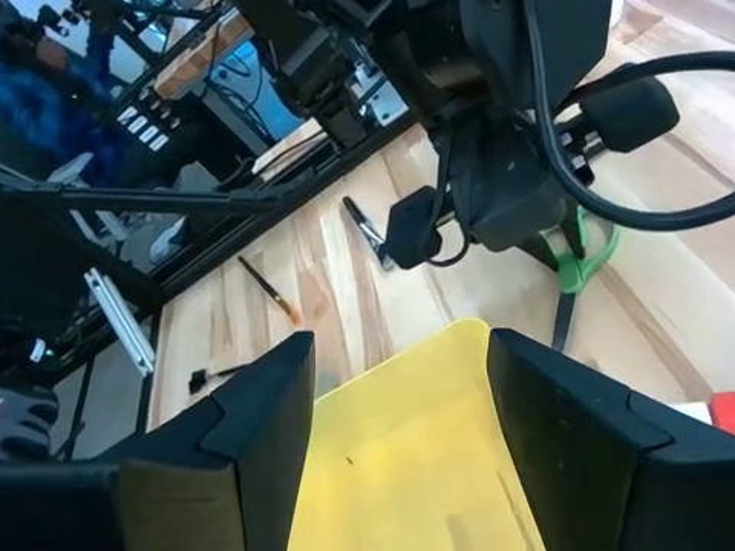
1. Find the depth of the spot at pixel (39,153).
~1940 millimetres.
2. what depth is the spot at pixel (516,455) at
~101 millimetres.
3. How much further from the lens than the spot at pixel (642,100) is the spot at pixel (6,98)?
~1485 millimetres.
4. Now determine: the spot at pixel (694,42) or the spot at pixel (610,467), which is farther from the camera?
The spot at pixel (694,42).
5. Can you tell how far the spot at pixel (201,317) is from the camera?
~628 millimetres.
